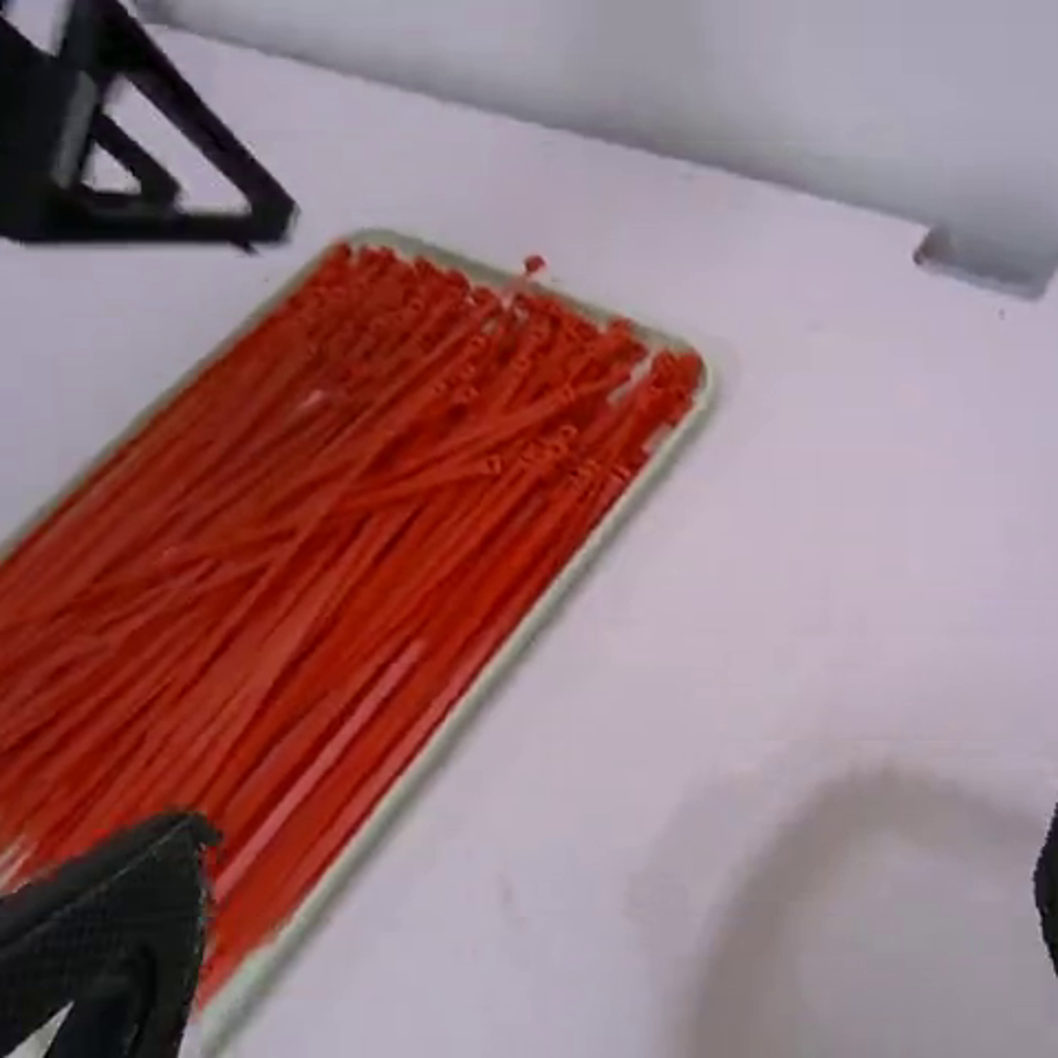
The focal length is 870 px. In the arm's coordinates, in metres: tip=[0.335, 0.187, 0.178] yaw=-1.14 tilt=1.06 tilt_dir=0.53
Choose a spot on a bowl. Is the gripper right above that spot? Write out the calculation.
Bowl: at (865, 904)
Where the gripper would land: (751, 1030)
Error right in the image ≈ 0.039 m
Error up in the image ≈ 0.035 m
Image right, in the arm's axes = (cos(yaw), sin(yaw)) = (cos(-1.14), sin(-1.14)) = (0.418, -0.909)
Image up, in the arm's axes = (-sin(yaw), cos(yaw)) = (0.909, 0.418)
Move = error right * image right + error up * image up = 0.039 * (0.418, -0.909) + 0.035 * (0.909, 0.418) = (0.048, -0.021) m
Target = tip + move = (0.335, 0.187) + (0.048, -0.021) = (0.383, 0.166) m
Distance to move = sqrt(0.048^2 + (-0.021)^2) = 0.052 m
Lined up (within 0.02 m)? 0.052 >= 0.02, so no
